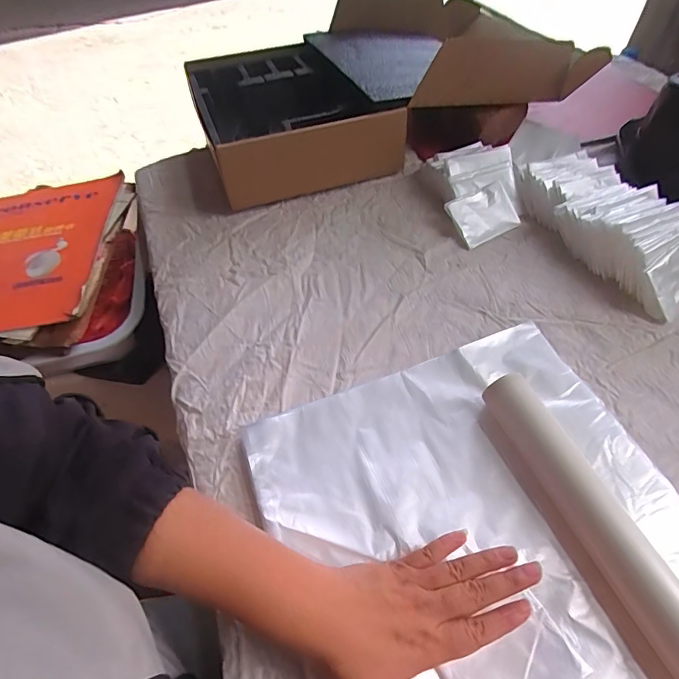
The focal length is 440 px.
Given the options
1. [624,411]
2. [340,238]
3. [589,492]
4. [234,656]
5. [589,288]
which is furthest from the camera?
[340,238]

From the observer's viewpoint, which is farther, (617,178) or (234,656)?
(617,178)

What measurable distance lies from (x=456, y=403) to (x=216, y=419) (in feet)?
0.741

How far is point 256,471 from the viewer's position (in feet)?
1.172

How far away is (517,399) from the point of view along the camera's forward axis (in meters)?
0.364

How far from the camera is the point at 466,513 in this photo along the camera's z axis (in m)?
0.335

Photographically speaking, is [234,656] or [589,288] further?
[589,288]

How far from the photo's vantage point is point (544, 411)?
1.166ft

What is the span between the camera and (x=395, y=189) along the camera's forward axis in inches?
24.37

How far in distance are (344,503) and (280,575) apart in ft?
0.285

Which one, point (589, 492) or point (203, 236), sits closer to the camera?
point (589, 492)

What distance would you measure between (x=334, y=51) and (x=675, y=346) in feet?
2.168

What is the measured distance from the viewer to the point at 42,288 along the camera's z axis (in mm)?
568

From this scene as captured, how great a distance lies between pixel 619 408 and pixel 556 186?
0.289 metres

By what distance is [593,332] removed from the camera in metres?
0.452

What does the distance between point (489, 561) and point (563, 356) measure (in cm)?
23.6

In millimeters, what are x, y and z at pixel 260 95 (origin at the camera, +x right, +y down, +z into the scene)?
(-133, -407, 750)

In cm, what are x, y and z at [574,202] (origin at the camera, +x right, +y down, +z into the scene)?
(27.5, -16.0, 51.5)

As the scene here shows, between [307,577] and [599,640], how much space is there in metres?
0.201

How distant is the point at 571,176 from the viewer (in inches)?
21.71

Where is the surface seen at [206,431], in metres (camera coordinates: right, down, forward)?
(-0.125, 0.087, 0.407)

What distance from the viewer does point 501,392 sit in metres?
0.371

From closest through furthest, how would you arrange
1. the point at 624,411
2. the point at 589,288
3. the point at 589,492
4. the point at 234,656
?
the point at 234,656
the point at 589,492
the point at 624,411
the point at 589,288
